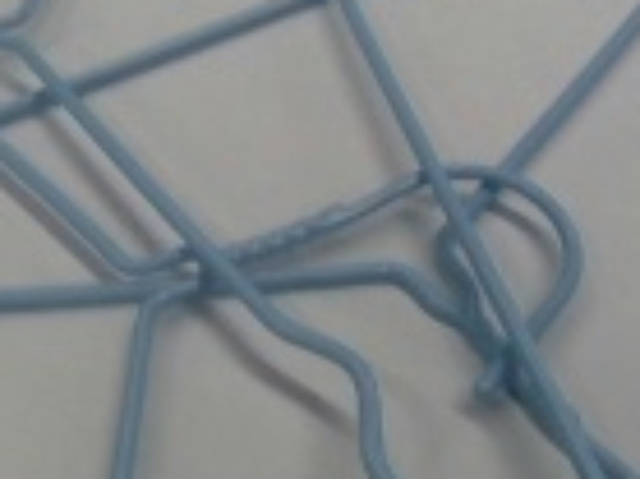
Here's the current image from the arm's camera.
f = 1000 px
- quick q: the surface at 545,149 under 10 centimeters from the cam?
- no
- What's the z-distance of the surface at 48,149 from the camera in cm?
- 26.6 centimeters
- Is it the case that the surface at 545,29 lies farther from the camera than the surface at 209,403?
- yes
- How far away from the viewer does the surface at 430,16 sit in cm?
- 29.9 centimeters
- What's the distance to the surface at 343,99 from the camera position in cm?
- 27.8 centimeters
